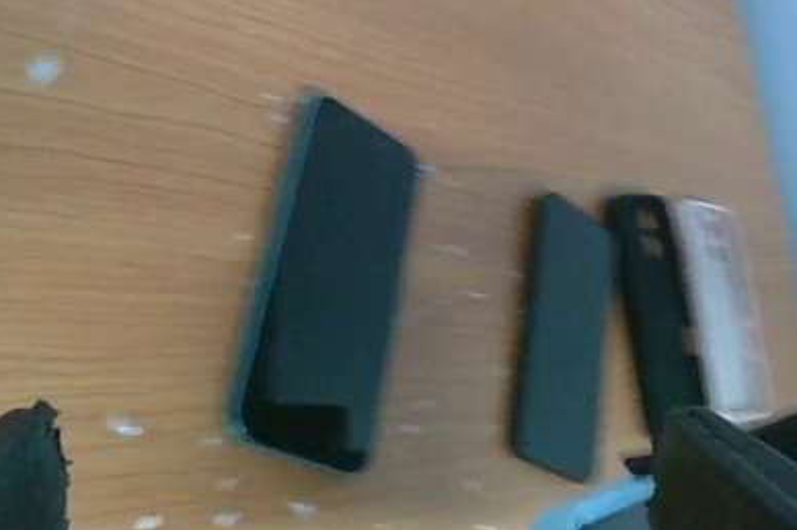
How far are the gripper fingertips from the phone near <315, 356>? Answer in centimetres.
21.9
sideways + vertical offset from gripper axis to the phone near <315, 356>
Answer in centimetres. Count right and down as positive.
[-1.6, 12.6]
